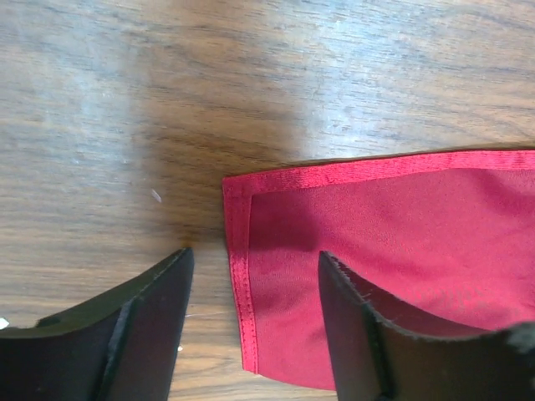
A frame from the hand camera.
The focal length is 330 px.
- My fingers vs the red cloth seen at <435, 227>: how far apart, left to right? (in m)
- From here, 0.090 m to the right.
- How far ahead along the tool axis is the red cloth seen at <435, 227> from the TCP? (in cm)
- Estimated 1.8 cm.
